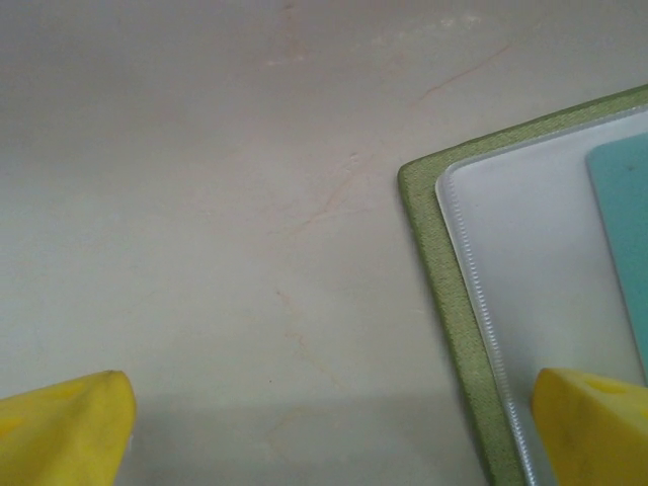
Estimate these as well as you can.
Camera distance of the spot at (245, 187)?
[a] 5.8 centimetres
[b] 11.0 centimetres

b

Along the viewing direction, how far away is the spot at (21, 272)?
[a] 20.9 centimetres
[b] 3.8 centimetres
[c] 6.7 centimetres
[d] 11.8 centimetres

d

Checking: how far is the spot at (16, 443) from the spot at (583, 78)?
[a] 14.2 centimetres
[b] 30.1 centimetres
[c] 64.0 centimetres
[d] 6.7 centimetres

a

Please report the distance between the lens and the spot at (560, 166).
[a] 20.6 centimetres
[b] 10.1 centimetres

b

